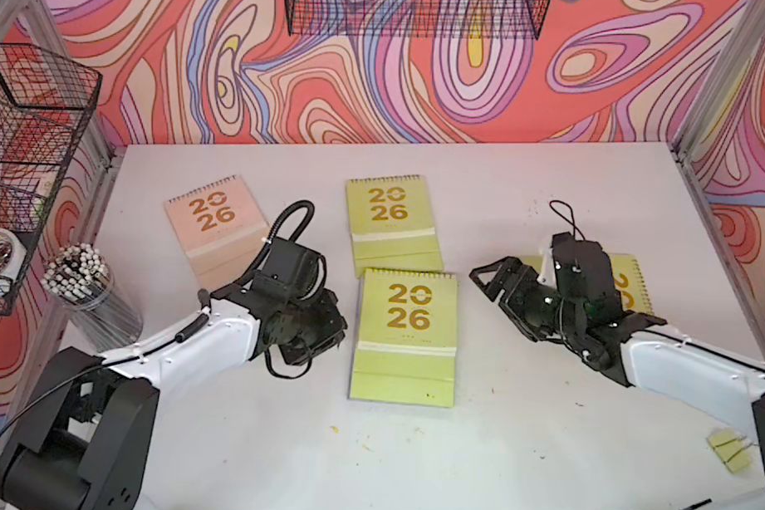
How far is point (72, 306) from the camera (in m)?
0.835
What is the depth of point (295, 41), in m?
1.084
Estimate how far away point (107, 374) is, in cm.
48.9
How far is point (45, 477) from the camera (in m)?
0.452
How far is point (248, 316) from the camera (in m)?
0.632
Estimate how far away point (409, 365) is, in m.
0.912
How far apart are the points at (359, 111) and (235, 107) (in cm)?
24.2
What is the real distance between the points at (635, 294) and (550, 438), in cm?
29.2
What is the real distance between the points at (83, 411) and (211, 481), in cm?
41.7
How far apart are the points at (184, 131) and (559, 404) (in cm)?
85.5
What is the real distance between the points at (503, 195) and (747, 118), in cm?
44.1
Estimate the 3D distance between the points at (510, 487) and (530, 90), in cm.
70.0
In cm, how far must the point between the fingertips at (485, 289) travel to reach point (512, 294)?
11.1
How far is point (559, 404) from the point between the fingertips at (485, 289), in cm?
20.1
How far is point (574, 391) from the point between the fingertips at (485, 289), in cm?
20.2
